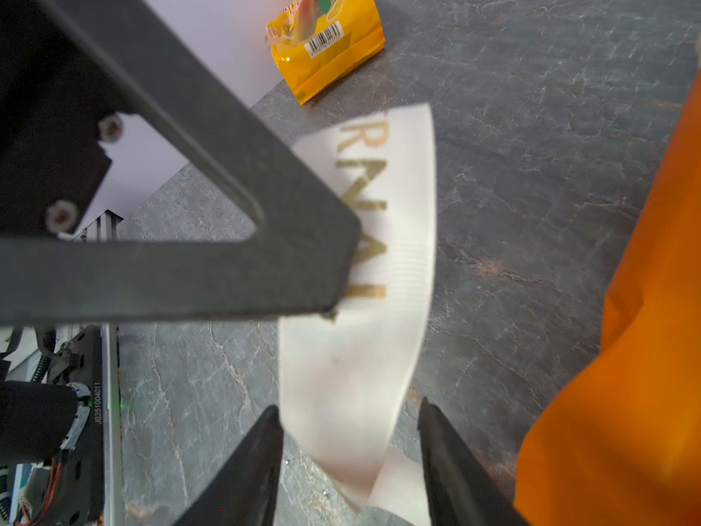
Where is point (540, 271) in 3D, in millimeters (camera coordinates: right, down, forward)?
(127, 5, 198)

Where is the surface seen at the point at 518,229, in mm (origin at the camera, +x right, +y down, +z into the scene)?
(122, -23, 215)

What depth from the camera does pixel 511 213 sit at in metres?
0.222

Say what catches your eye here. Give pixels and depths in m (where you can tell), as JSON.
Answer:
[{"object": "cream ribbon", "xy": [358, 364]}, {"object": "yellow snack bag", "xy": [326, 45], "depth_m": 0.341}]

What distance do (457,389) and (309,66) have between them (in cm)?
35.9

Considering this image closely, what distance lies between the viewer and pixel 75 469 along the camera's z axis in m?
0.272

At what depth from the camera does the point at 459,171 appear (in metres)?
0.255

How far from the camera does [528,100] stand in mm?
258

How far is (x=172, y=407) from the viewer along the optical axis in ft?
0.892

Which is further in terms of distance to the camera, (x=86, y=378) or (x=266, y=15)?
(x=266, y=15)

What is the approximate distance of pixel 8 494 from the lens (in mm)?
305

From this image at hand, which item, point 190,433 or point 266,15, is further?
point 266,15

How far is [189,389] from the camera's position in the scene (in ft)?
0.893

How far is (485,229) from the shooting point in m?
0.224

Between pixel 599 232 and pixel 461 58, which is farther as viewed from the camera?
pixel 461 58

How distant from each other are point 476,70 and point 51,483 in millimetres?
543

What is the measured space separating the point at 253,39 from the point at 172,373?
43.1cm
